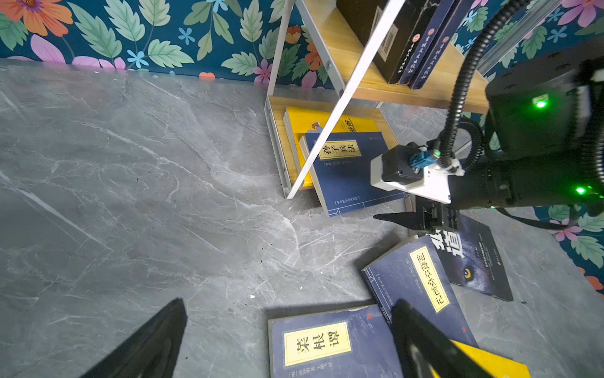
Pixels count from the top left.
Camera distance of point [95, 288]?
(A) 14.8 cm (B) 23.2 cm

B

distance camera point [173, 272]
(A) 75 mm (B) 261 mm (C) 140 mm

B

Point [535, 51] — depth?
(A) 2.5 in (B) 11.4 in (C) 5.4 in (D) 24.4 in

D

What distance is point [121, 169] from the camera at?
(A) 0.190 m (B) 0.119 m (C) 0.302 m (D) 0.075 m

C

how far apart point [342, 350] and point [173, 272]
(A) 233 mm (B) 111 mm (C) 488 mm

A

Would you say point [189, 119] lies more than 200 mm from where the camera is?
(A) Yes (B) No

A

